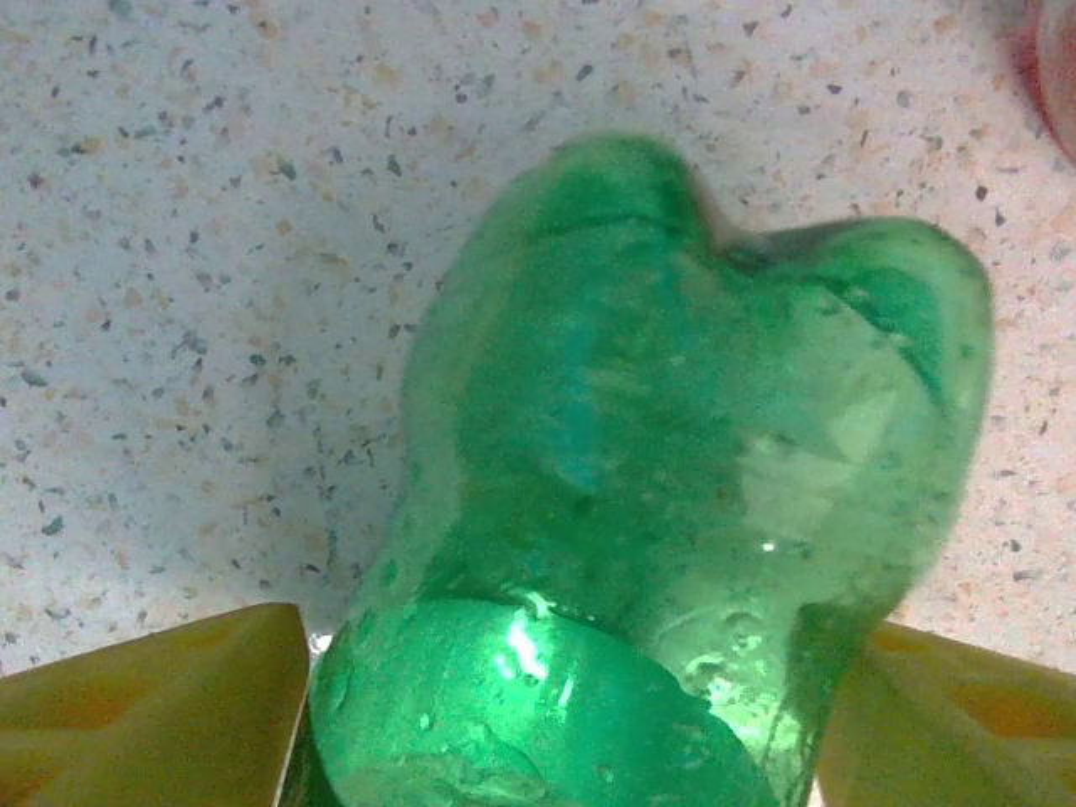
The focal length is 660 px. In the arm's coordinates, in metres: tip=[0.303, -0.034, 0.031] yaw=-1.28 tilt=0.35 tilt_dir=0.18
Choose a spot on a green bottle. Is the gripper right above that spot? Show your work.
Green bottle: pixel (673, 471)
Going straight down, the gripper lands at: (546, 642)
Offset right in the picture ≈ 0.014 m
Offset up in the picture ≈ 0.029 m
Picture right, in the arm's axes = (cos(yaw), sin(yaw)) = (cos(-1.28), sin(-1.28)) = (0.287, -0.958)
Picture up, in the arm's axes = (-sin(yaw), cos(yaw)) = (0.958, 0.287)
Move = offset right · picture right + offset up · picture up = 0.014 · (0.287, -0.958) + 0.029 · (0.958, 0.287) = (0.032, -0.005) m
New position = tip + move = (0.303, -0.034) + (0.032, -0.005) = (0.335, -0.039) m
Distance to move = √(0.032² + (-0.005)²) = 0.032 m
Lined up (within 0.02 m)? 0.032 ≥ 0.02, so no
